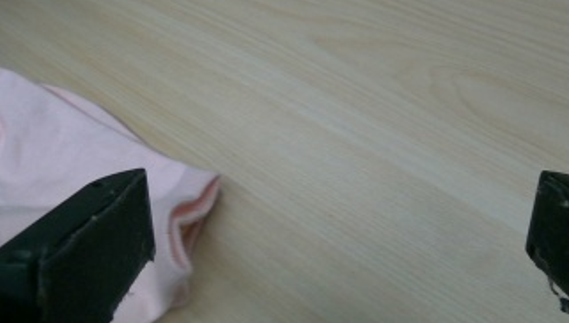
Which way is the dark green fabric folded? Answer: The fabric isn't dark green; it is pale pink, with a fold visible at its right edge.
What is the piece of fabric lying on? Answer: A pale wood-grain surface.
Let me know the depth of the point located at 27,158. Answer: roughly 21.8 cm
If you measured from the camera, would point 165,275 or point 135,162 be closer? Answer: point 165,275
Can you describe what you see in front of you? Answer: I see a light wood-grain surface with a folded piece of pale pink fabric on the left, partly out of view. My two dark gripper fingers show at the left and right edges. The rest of the surface in view is empty.
Estimate the distance between the camera and point 190,38. Answer: roughly 26.0 cm
